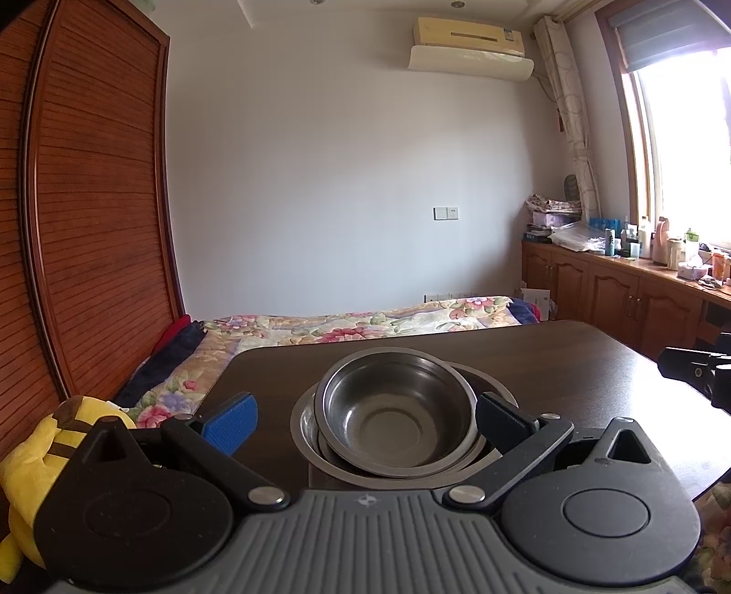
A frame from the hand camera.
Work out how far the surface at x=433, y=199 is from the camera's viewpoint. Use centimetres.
214.9cm
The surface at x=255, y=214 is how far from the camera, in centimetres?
209.1cm
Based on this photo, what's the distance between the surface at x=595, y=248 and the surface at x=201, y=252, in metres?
2.476m
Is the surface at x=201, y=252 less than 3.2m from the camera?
Yes
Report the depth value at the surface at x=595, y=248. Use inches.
61.5in
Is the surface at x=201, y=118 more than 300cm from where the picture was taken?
No
